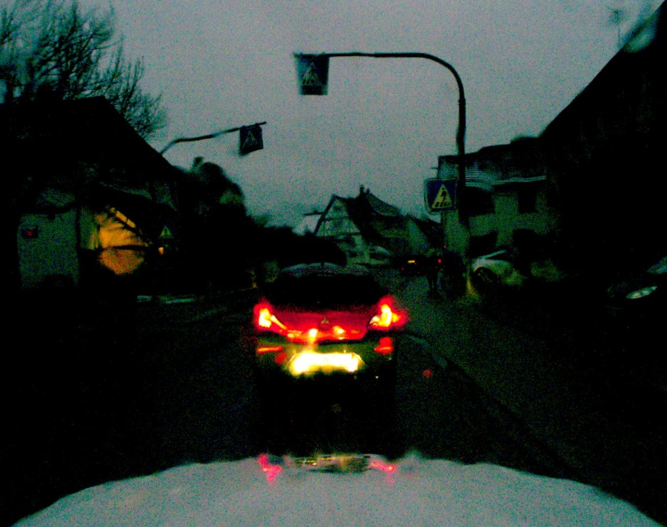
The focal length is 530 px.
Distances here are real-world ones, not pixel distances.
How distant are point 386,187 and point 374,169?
59cm

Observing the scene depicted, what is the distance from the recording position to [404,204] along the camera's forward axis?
41.3 ft

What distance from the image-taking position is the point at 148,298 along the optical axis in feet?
67.9

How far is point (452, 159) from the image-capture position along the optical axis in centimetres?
4045

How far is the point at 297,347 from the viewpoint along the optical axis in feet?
18.4

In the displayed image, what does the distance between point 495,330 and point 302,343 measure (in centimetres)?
556

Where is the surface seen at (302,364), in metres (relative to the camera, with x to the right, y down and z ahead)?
(-0.33, 1.04, 5.54)

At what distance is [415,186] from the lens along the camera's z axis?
490 inches

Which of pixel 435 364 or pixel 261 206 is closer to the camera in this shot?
pixel 435 364

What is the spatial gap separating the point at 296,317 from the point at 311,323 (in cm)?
19

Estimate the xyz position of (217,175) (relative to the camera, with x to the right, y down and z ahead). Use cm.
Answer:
(-1254, -944, 5704)

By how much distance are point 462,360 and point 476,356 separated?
266mm

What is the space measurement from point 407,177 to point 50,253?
1886 cm

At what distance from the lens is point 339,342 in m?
5.56

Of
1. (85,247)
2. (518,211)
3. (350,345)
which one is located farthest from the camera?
(518,211)

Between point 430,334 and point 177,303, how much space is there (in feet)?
36.9

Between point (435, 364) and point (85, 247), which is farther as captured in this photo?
point (85, 247)

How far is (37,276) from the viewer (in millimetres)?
24115

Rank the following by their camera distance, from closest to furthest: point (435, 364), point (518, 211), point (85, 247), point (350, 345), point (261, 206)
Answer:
point (350, 345)
point (435, 364)
point (85, 247)
point (261, 206)
point (518, 211)

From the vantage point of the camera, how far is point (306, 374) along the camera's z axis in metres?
5.55

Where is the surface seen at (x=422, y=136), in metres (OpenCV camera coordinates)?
(2.06, -2.91, 12.27)

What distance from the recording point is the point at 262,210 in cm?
3126

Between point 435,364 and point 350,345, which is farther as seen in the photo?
point 435,364
